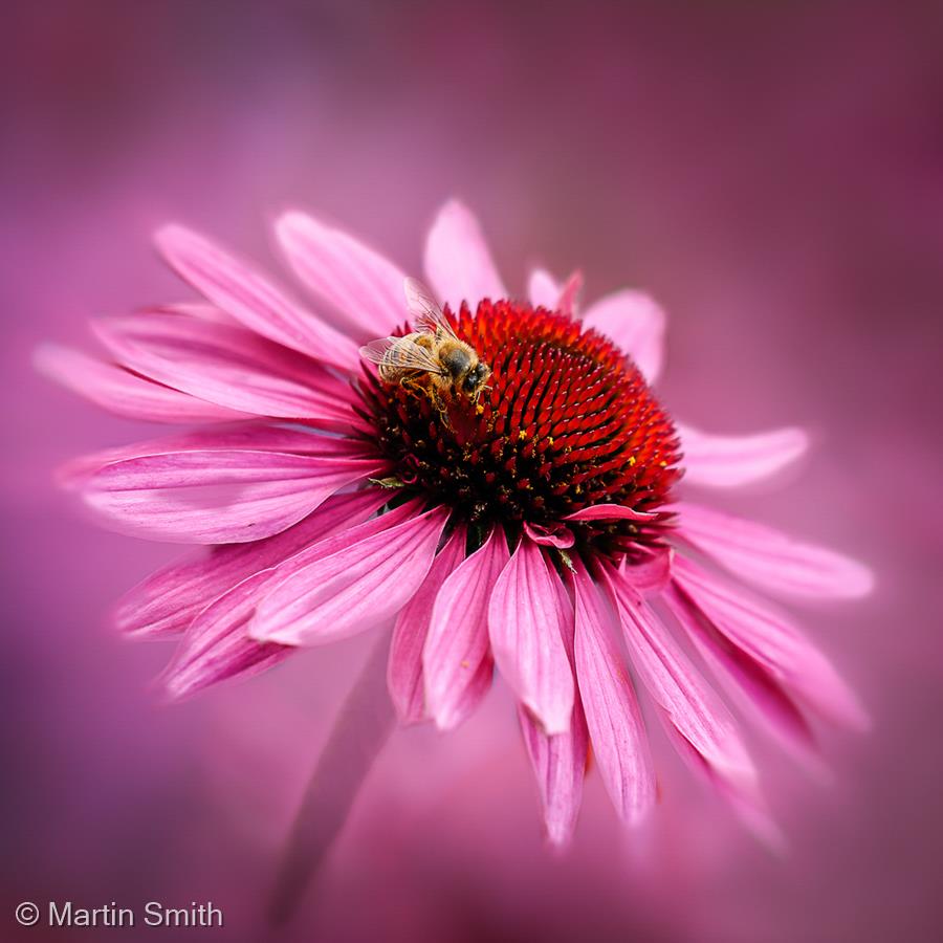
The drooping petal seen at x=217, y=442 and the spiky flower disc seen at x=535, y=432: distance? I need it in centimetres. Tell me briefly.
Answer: I'd say 3.5 centimeters.
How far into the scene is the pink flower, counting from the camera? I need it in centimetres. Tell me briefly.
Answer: Somewhere near 14.3 centimeters.
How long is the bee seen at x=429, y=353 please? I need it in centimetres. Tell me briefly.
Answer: Probably 1.4 centimeters.
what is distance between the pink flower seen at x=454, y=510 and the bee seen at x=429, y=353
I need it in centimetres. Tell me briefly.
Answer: That's roughly 1.7 centimeters.
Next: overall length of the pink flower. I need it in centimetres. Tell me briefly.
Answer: I'd guess 9.8 centimeters.
